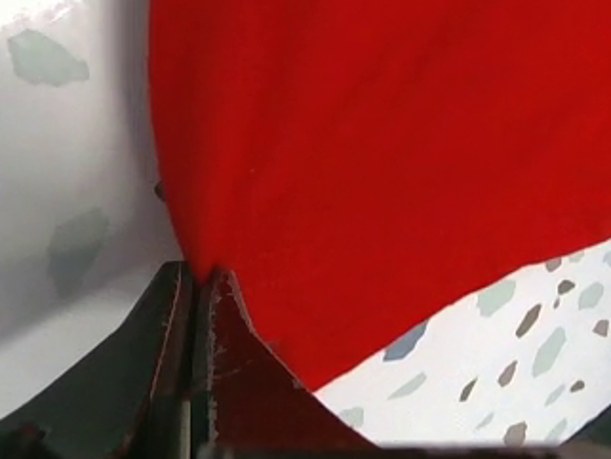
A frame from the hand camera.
Prompt: How far back from the lens is the spot at pixel (276, 141) in cm? No need to be exact. Reply in plain English.
Response: Its depth is about 16 cm.

Prompt: distance from camera to the spot at pixel (332, 383) in cm? No need to be exact. Reply in plain English.
Response: The camera is 22 cm from the spot at pixel (332, 383).

Prompt: What distance separates the spot at pixel (200, 174) from the camera in cm? No need to be exact. Reply in plain English.
Response: It's 14 cm away.

Prompt: From where this photo was taken, how far away is the spot at pixel (122, 111) in cm? No need to be exact. Reply in plain English.
Response: That's 14 cm.

